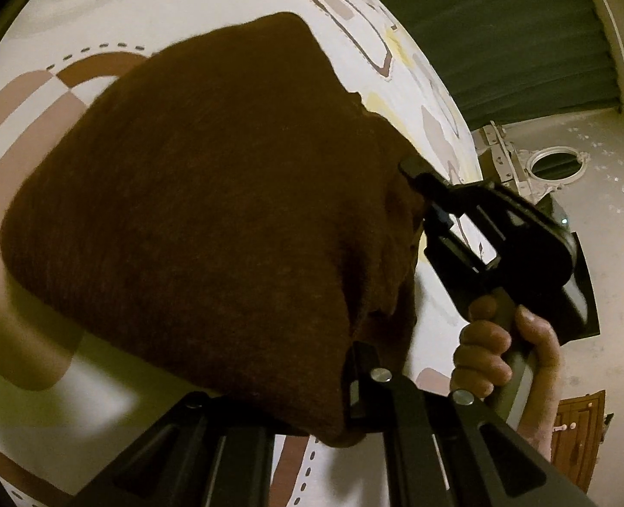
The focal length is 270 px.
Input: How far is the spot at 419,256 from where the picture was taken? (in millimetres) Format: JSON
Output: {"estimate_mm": 273}
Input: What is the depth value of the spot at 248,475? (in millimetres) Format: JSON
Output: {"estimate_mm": 40}
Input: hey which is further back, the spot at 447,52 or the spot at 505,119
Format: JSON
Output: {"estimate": "spot at 505,119"}
